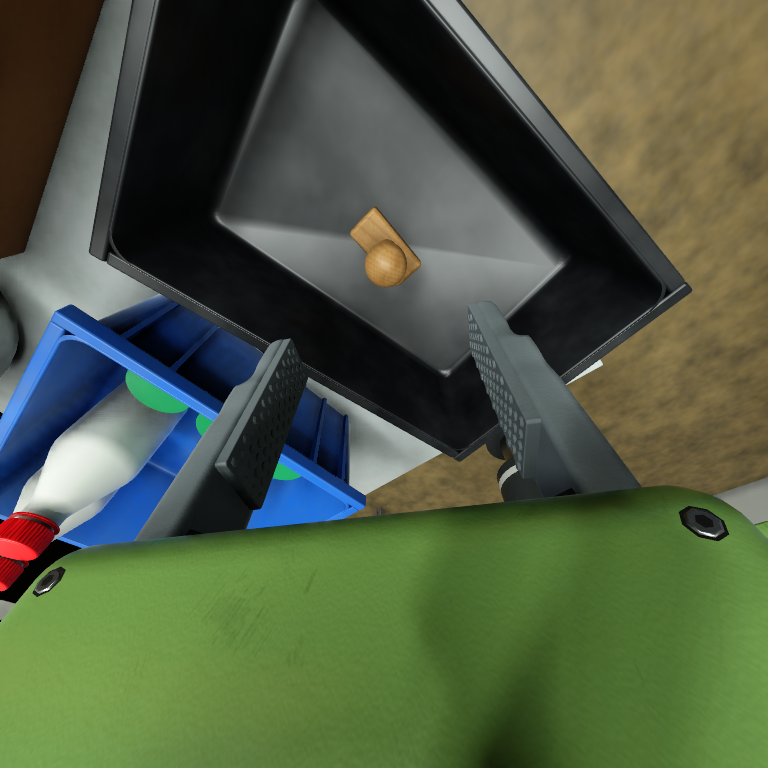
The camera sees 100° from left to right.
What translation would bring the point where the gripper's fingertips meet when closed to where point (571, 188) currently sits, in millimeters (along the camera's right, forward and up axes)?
(106, 33, 89)

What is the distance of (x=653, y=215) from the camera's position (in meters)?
0.96

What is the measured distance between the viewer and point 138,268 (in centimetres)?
20.1

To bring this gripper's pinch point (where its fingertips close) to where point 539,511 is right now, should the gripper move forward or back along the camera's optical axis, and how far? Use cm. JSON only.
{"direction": "back", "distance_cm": 10.1}

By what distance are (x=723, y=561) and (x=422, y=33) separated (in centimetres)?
22.5

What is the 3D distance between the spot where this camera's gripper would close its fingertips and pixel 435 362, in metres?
0.22

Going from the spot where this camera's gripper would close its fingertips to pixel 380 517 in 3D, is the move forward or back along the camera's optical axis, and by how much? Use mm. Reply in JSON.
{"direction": "back", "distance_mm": 95}

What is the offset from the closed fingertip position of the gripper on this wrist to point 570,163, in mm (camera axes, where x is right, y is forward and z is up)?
(98, 20, 94)

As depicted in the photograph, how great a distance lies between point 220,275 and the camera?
0.24 metres

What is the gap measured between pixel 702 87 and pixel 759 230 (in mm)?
486

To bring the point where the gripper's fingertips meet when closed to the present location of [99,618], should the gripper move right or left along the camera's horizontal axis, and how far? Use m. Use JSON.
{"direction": "left", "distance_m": 0.039}

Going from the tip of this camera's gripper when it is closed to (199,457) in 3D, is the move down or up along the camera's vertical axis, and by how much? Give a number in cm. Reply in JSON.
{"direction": "down", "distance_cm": 4.1}

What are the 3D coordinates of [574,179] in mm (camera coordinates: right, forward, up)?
(101, 169, 109)

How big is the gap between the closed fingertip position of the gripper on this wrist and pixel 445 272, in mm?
186

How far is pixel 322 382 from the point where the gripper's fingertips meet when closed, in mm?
118

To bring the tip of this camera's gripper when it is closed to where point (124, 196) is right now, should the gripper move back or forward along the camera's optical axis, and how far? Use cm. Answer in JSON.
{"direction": "forward", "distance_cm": 3.6}

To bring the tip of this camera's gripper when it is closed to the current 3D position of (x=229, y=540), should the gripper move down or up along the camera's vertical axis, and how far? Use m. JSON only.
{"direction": "down", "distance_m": 0.046}

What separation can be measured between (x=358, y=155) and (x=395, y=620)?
29.6 cm

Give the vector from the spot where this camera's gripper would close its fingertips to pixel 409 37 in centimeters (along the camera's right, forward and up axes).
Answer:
(1.4, 2.3, 16.2)

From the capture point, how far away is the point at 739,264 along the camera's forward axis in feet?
3.40
